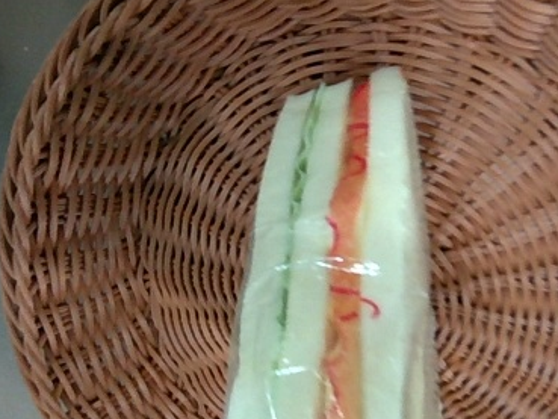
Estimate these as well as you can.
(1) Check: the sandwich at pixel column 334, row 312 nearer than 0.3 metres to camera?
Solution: Yes
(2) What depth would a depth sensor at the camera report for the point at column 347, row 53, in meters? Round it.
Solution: Roughly 0.22 metres
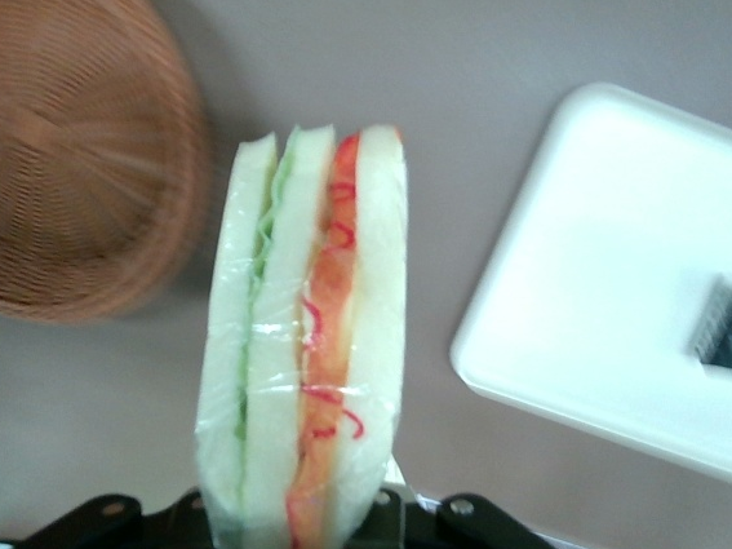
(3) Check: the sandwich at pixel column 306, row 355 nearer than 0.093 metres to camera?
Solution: No
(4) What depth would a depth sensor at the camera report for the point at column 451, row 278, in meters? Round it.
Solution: Roughly 0.42 metres
